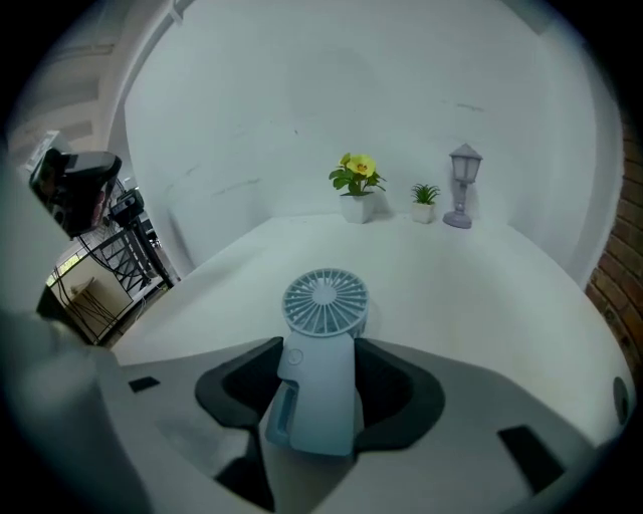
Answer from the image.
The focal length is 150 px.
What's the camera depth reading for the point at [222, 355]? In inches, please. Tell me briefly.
Roughly 2.5 inches.
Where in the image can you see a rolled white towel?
I don't see the rolled white towel anywhere in the frame.
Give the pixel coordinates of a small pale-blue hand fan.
[324, 301]
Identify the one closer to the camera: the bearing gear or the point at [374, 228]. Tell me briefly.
I can't find the bearing gear in this picture.
